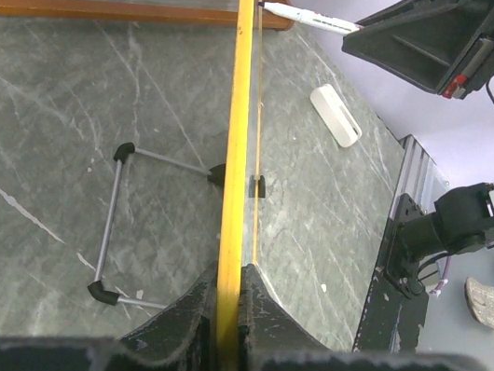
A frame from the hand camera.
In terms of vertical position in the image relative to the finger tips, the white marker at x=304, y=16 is further up.
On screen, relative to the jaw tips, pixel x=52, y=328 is lower.
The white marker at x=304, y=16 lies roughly 23.5 cm from the fingertips.
